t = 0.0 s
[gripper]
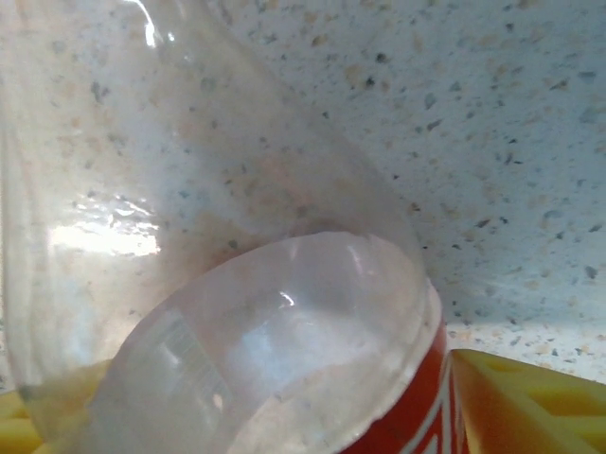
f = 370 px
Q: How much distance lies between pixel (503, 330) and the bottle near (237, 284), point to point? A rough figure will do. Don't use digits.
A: Seventy-seven millimetres.
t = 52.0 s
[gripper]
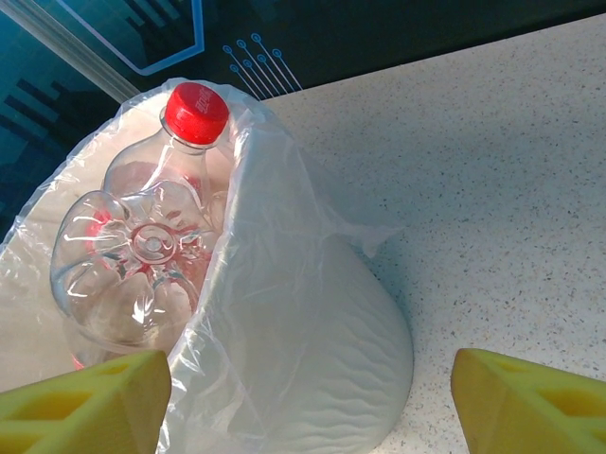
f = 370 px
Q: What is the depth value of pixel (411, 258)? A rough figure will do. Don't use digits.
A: Four hundred thirty-one millimetres.
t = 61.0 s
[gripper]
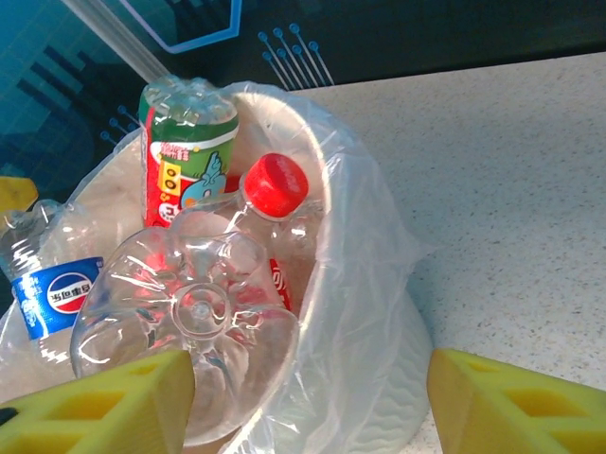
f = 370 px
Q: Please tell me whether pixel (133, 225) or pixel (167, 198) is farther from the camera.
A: Pixel (133, 225).
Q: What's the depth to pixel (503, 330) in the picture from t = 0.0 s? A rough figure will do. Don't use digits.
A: One hundred six millimetres.
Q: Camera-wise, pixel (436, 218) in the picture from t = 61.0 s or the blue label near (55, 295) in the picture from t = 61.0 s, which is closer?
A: The blue label near (55, 295) in the picture from t = 61.0 s.
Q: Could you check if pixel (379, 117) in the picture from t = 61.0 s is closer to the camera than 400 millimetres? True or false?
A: False.
